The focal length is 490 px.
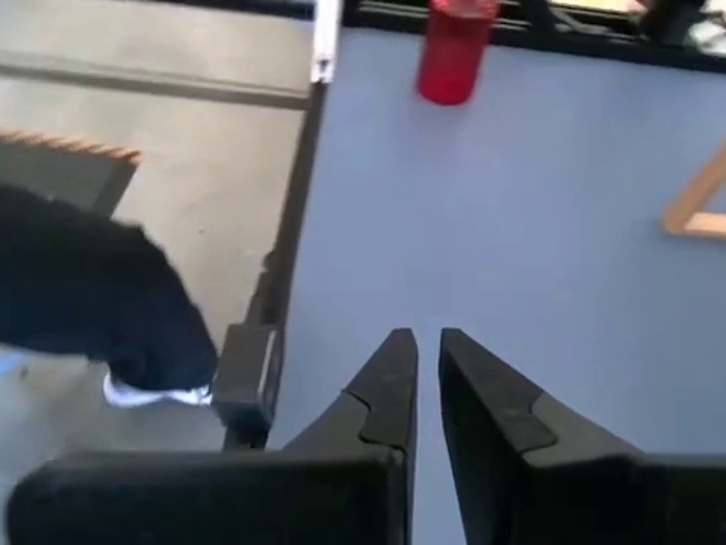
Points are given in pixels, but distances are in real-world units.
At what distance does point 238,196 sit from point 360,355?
47.78 inches

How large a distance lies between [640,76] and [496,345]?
387 mm

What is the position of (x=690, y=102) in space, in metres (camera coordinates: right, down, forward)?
(0.345, -0.179, 0.501)

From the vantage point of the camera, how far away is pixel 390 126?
0.446m

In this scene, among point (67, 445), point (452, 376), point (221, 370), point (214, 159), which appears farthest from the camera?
point (214, 159)

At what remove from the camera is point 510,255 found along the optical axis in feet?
1.232

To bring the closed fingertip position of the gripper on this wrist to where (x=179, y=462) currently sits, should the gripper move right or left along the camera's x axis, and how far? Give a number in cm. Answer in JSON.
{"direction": "left", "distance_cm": 2.7}

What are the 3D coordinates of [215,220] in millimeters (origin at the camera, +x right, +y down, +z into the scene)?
(-414, -147, 1392)

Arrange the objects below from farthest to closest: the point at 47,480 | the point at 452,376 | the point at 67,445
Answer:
the point at 67,445
the point at 452,376
the point at 47,480

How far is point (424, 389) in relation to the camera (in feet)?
1.025

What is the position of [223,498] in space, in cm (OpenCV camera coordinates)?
(-1.0, 1.6, 3.5)

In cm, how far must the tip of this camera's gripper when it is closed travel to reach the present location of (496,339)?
24.1

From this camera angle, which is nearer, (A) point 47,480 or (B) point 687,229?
(A) point 47,480

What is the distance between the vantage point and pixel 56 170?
144.6 centimetres

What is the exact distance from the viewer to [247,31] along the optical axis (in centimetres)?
192.1

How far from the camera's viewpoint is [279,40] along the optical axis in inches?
74.81

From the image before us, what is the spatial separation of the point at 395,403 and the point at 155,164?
159.6 centimetres

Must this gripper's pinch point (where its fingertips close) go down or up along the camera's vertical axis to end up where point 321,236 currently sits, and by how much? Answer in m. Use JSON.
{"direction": "up", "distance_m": 0.044}

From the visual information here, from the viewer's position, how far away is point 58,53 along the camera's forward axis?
175.2cm

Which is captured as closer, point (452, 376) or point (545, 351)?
point (452, 376)

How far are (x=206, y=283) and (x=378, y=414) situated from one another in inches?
50.25

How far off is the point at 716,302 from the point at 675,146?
0.581 feet

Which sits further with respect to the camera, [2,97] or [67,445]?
[2,97]

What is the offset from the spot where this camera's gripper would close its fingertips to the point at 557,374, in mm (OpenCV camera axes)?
(116, 50, 215)

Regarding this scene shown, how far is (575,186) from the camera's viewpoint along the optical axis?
1.379 feet

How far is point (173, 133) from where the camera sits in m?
1.574

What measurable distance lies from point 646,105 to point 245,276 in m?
1.017
